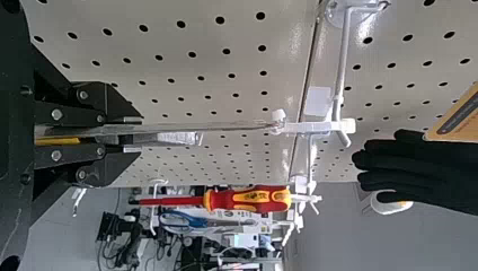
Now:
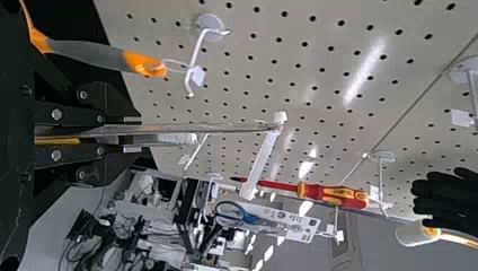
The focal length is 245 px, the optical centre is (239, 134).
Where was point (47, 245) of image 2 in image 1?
[81, 250]
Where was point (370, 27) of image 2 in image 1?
out of view
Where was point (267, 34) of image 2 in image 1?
[55, 31]
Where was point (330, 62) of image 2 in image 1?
[161, 45]
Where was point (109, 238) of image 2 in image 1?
[136, 232]
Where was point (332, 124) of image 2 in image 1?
[228, 113]
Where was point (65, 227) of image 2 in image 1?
[93, 231]
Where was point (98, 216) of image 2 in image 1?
[122, 213]
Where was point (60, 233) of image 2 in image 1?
[90, 237]
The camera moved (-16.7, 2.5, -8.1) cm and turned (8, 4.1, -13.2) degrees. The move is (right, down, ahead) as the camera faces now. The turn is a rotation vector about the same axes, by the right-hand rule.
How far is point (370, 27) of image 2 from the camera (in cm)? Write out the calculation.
Same point in image 1: out of view, so can't triangulate
Estimated depth ≈ 24.7 cm
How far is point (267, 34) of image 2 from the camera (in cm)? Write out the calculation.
Same point in image 1: (55, 31)
Lens distortion: small
With the camera's turn undone = (55, 31) rotated by (-8, -4.1, 13.2) degrees = (63, 25)
Parallax in x = 63 − 267 = -204 px
Pixels from centre = 63 − 239 = -176 px
Depth = (focal length × move right − pixels from centre × move ahead) / parallax = (245 × (-16.7) − (-176) × (-8.1)) / (-204) = (-4091.5 − 1425.6) / (-204) = -5517.1 / (-204) = 27.0 cm
